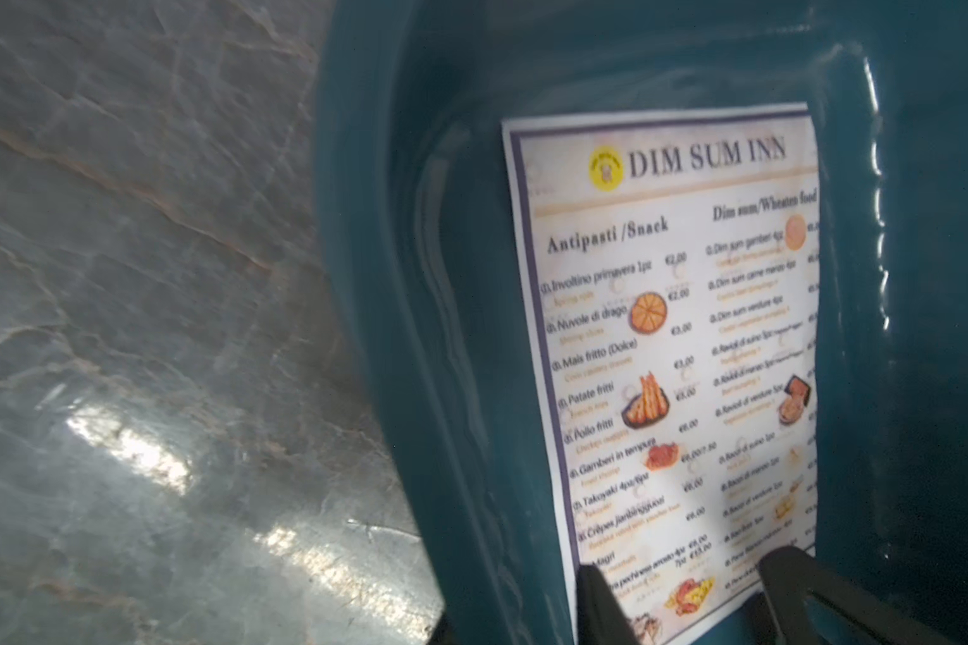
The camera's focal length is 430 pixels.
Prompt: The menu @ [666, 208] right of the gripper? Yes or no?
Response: Yes

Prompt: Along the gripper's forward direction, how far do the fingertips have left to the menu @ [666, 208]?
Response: 7.6 centimeters

